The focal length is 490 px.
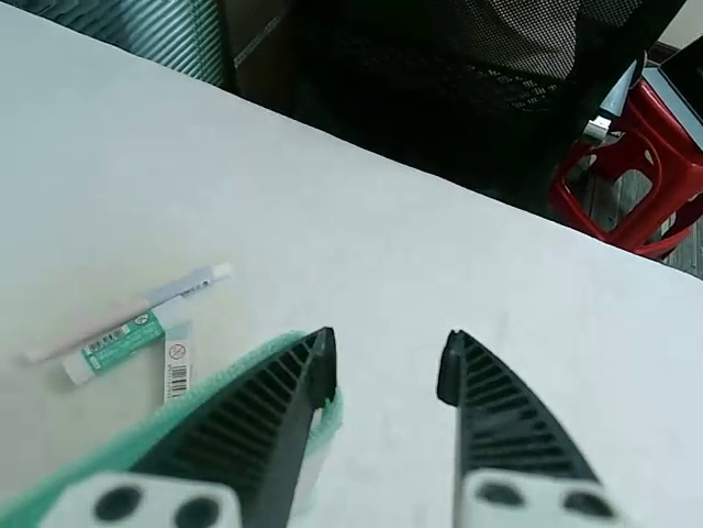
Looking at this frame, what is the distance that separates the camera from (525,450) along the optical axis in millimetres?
89

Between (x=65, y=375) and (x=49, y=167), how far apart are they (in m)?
0.183

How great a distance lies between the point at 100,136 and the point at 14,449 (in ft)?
0.845

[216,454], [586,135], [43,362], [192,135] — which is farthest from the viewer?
[586,135]

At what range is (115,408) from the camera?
31.7cm

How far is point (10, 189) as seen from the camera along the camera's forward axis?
0.391 meters

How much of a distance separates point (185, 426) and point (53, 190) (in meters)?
0.380

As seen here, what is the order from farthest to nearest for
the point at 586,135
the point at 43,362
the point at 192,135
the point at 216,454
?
the point at 586,135, the point at 192,135, the point at 43,362, the point at 216,454

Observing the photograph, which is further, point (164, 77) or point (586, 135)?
point (586, 135)

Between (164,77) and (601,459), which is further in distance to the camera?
(164,77)

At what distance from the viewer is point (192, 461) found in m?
0.085

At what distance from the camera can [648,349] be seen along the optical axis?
39.5 centimetres

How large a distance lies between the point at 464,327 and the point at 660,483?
16.9 cm

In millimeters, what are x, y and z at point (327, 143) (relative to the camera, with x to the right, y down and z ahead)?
(-33, -112, 458)

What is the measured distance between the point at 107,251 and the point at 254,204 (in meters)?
0.116

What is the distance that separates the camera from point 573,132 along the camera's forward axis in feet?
2.225

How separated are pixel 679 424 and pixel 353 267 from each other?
0.270 meters

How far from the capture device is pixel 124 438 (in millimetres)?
309

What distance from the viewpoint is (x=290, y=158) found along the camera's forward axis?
443mm

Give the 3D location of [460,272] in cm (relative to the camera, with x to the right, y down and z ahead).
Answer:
(8.0, 0.6, 40.7)

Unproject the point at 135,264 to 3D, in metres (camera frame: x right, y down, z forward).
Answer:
(-0.170, 0.000, 0.371)

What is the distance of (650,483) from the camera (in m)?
0.342
